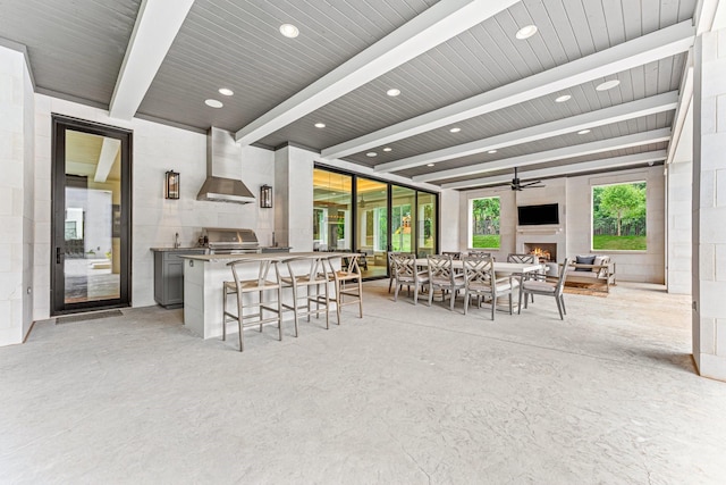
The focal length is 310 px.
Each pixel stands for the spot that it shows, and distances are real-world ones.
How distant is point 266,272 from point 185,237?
108 inches

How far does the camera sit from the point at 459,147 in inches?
259

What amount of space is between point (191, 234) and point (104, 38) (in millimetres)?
3058

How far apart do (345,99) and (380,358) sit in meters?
3.58

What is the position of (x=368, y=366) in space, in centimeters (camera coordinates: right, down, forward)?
(4, 107, 269)

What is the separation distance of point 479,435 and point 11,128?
510cm

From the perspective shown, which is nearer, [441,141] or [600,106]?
[600,106]

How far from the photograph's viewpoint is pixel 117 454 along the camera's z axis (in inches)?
61.6

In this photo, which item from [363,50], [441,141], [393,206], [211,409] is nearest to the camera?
[211,409]

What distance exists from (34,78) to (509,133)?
7118 mm

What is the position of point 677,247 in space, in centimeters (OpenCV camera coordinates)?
(658, 9, 650)

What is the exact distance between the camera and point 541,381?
95.4 inches

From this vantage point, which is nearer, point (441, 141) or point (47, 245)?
point (47, 245)

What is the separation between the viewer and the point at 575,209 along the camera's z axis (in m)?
8.95

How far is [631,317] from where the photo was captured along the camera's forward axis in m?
4.44

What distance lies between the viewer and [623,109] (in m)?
4.57

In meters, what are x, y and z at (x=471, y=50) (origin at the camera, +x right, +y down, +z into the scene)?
(1.16, -2.05, 3.32)

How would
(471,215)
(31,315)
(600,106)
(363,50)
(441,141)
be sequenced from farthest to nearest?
(471,215), (441,141), (600,106), (31,315), (363,50)

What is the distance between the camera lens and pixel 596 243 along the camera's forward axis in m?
8.88

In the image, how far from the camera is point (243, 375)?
2.50m

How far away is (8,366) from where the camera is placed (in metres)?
2.64

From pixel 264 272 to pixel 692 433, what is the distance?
3622 mm

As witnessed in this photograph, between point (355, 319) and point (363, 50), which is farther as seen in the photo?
point (355, 319)
